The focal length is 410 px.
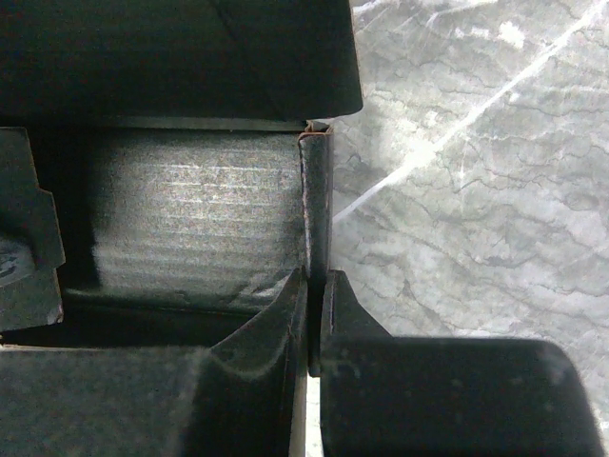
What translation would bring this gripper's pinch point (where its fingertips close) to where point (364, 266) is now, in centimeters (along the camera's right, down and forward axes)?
(1.6, -0.4, 0.4)

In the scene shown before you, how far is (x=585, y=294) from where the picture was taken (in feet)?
0.457

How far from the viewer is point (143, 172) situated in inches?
6.19

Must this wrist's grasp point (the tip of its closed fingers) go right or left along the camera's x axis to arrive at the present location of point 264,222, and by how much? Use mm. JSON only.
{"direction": "left", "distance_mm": 21}

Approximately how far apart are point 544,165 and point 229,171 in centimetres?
10.8

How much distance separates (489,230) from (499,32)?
0.064m

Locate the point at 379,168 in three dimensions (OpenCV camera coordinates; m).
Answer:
(0.026, -0.021, 0.142)

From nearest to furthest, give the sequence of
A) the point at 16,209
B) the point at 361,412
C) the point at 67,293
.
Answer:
1. the point at 361,412
2. the point at 16,209
3. the point at 67,293

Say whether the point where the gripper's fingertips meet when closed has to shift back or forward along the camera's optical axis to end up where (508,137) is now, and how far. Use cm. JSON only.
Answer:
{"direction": "back", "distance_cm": 1.9}

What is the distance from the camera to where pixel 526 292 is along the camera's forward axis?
0.143 m

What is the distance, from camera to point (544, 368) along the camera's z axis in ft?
0.102

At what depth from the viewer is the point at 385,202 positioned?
144 mm

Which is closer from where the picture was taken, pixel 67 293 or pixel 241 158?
pixel 241 158

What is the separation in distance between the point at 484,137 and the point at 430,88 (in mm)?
24

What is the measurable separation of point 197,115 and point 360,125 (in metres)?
0.054

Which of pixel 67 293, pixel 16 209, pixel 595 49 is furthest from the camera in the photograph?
pixel 67 293

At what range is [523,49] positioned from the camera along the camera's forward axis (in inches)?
4.81

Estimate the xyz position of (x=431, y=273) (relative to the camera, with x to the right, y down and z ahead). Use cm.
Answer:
(4.7, 1.7, 14.8)

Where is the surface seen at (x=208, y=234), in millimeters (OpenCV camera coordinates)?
(-36, 2, 159)

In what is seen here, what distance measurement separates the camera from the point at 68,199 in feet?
0.547

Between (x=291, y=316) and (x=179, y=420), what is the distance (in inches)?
2.63

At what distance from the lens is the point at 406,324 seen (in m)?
0.156

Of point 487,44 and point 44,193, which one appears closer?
point 487,44

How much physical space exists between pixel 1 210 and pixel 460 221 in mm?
160

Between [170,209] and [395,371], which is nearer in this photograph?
[395,371]

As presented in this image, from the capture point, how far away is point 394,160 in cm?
14.0

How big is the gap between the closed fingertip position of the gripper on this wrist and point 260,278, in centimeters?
2.6
